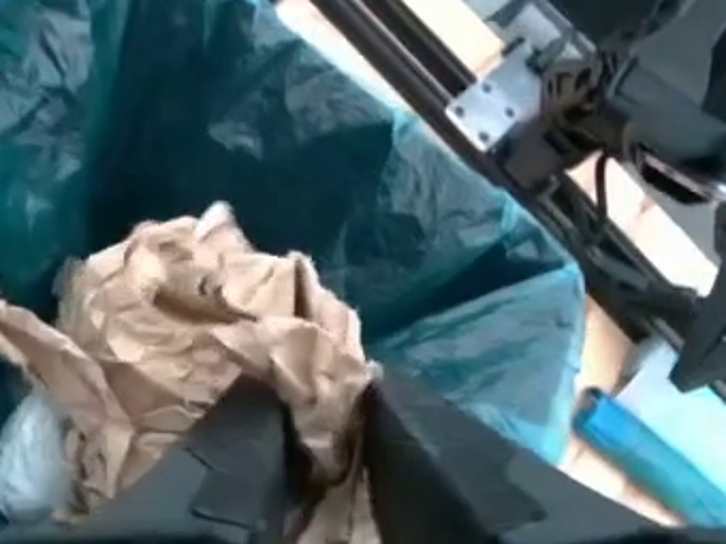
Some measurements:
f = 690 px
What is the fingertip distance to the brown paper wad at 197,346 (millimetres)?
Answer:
22
